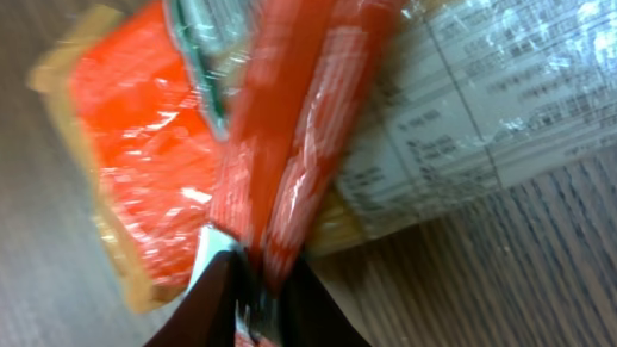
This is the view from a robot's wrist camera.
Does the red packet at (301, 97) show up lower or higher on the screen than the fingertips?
higher
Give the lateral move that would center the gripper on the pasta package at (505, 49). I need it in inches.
1.8 inches right
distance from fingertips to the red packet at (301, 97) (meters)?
0.045 meters
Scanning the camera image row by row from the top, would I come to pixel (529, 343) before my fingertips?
no
